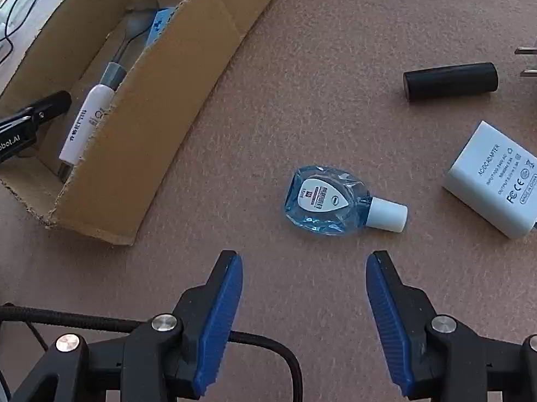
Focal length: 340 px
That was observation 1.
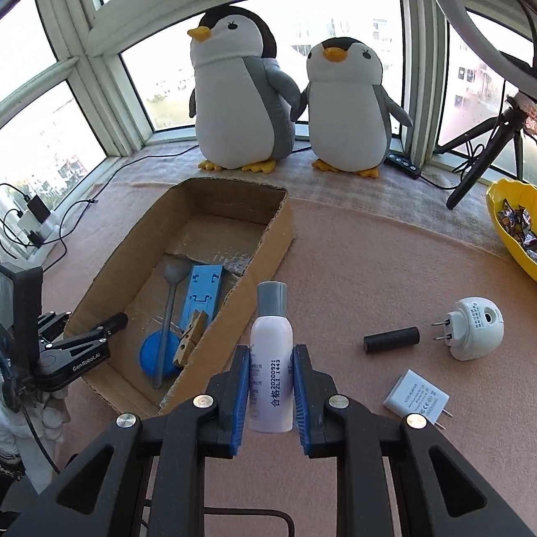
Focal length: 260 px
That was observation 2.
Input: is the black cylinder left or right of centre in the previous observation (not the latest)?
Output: Right.
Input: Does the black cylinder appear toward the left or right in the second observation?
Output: Right.
